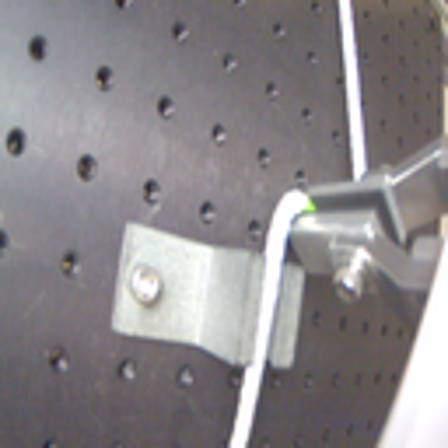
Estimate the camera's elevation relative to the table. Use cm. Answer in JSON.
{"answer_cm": 11.8}
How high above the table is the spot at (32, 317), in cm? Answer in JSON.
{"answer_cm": 0.0}
